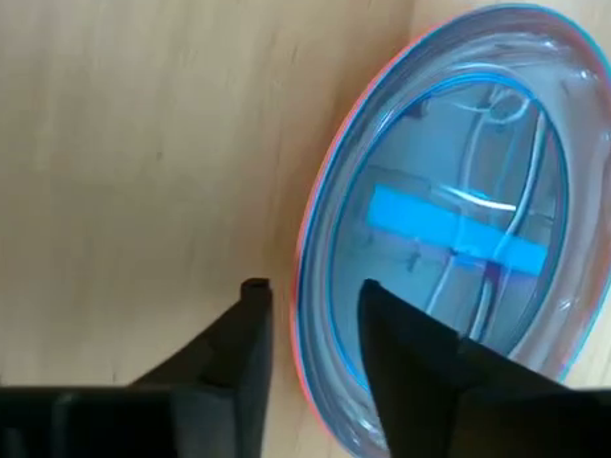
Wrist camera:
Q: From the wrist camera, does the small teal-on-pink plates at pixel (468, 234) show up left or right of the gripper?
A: It's right for the small teal-on-pink plates at pixel (468, 234).
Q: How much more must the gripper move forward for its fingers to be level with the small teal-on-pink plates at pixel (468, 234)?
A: I'd say 4.4 cm.
